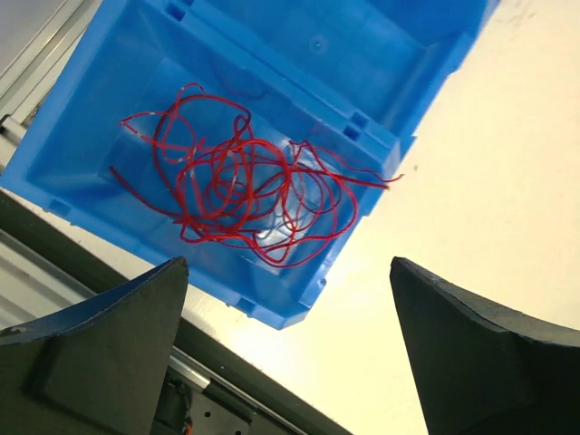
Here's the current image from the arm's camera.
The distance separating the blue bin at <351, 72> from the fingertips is 10 in.
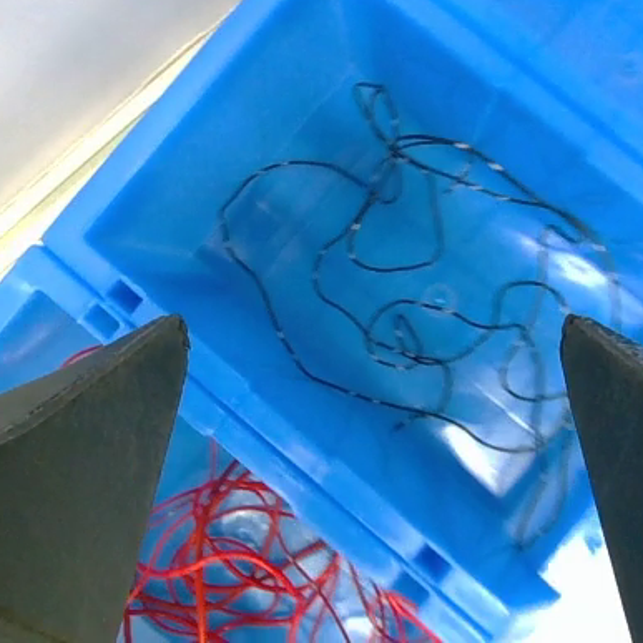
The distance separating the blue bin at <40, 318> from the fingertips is 6 in.
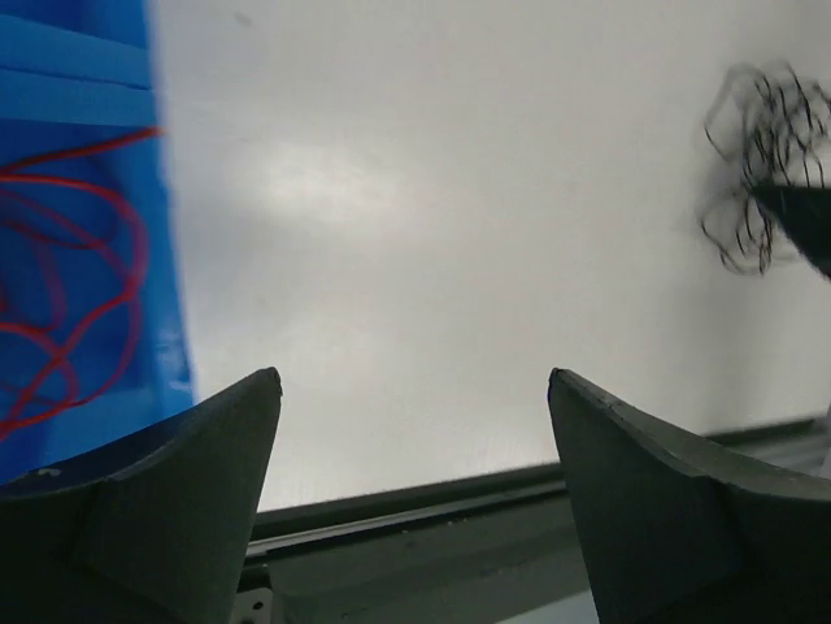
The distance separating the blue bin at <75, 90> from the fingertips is 5 in.
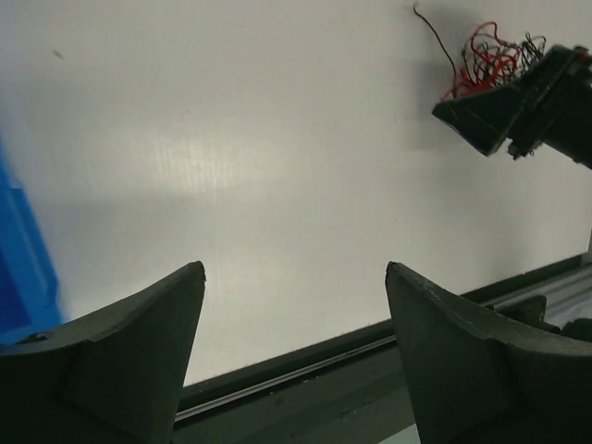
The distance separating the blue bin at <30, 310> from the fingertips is 7 in.
